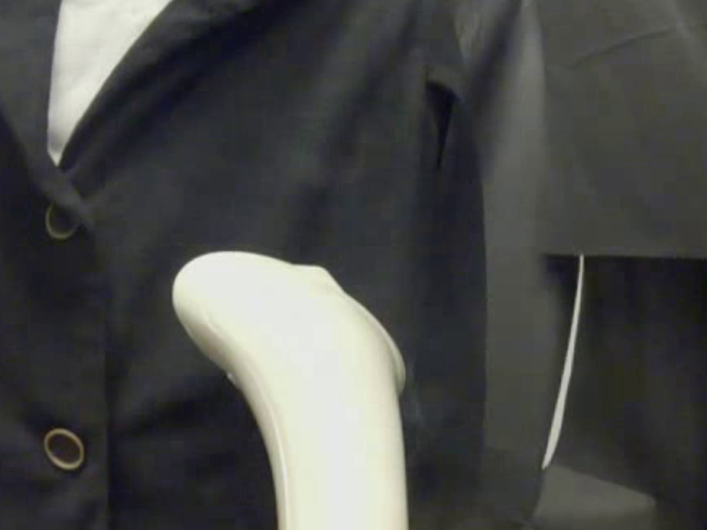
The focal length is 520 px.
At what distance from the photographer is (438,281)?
0.300 meters

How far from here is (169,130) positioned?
0.247 metres

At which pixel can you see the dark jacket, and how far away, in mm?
(143, 239), 235 mm

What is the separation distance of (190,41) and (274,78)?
0.173 ft

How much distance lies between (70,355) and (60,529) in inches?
3.97

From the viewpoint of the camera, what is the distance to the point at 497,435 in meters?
0.786

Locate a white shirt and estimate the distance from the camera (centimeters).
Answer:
(104, 29), 25.3 centimeters

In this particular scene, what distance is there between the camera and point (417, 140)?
28.2 centimetres

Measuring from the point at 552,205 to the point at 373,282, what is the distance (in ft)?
1.912

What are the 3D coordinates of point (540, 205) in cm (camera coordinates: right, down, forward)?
(29.1, -11.5, 78.1)

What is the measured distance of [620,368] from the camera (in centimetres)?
67.7

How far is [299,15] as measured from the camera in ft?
0.907

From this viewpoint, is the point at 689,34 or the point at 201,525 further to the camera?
the point at 689,34

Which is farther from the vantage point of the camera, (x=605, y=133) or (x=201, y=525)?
(x=605, y=133)

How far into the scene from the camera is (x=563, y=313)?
0.790m

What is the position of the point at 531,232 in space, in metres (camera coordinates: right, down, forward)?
(0.280, -0.066, 0.799)

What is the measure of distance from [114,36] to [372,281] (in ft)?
0.732

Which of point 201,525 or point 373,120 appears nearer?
point 201,525

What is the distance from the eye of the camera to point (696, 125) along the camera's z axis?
1.664 feet
